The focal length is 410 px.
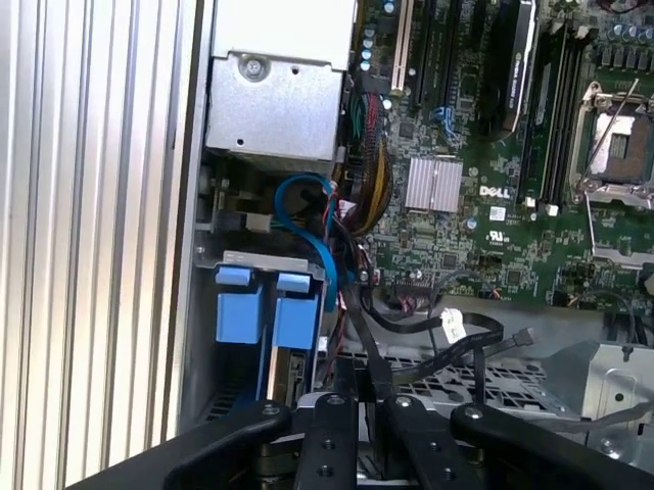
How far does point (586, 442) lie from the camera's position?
0.279 meters

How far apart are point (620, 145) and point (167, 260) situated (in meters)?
0.409

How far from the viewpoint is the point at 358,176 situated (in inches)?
12.42

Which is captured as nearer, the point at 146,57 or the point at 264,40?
the point at 264,40

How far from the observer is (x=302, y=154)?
19.7 centimetres

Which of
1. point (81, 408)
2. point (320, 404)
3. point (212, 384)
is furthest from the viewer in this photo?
point (81, 408)

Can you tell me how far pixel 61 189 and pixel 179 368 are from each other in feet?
0.830

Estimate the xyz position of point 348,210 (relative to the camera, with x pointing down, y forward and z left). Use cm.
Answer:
(-2.8, 28.9, -1.5)

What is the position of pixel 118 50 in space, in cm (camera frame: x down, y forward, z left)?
(-17.5, 35.0, 18.4)

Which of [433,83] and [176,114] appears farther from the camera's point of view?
[176,114]

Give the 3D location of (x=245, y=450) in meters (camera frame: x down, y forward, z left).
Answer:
(0.051, 0.103, 0.021)

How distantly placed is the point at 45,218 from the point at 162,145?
0.126m

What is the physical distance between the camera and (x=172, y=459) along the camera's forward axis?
0.088 m

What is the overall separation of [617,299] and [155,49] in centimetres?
46.1

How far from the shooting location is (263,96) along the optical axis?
0.194 metres

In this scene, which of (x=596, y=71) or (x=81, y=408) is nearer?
(x=596, y=71)

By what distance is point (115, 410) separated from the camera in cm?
38.1

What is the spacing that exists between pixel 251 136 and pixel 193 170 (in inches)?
1.28

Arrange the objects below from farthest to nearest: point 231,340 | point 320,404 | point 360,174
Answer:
1. point 360,174
2. point 231,340
3. point 320,404

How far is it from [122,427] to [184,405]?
0.217m

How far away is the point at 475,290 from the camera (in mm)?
349

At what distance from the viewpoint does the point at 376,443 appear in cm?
11.9

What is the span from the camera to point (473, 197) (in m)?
0.342
